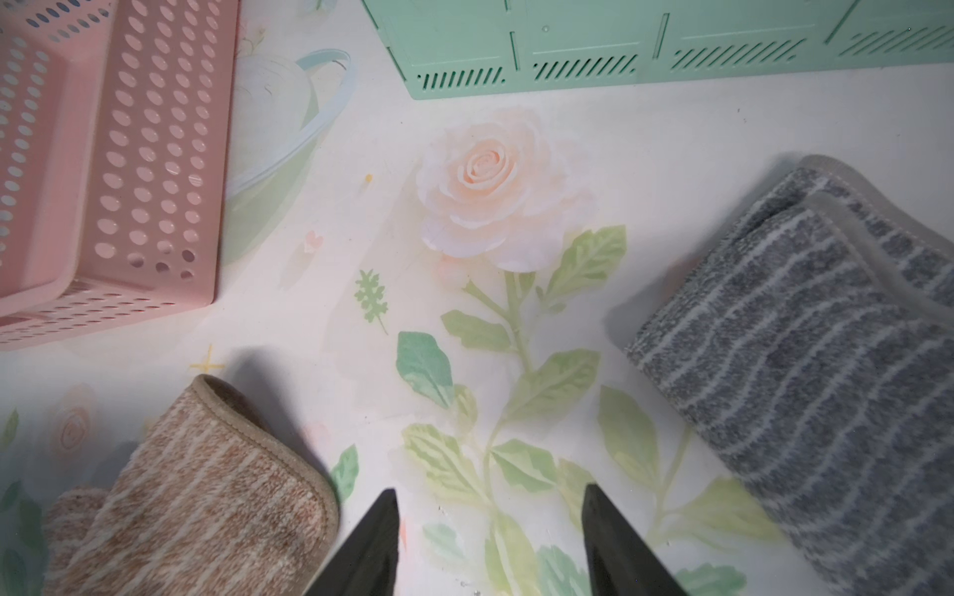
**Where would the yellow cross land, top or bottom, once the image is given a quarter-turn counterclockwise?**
bottom

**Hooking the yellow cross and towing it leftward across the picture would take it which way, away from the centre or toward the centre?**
away from the centre

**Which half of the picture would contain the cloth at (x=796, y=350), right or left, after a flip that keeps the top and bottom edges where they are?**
left

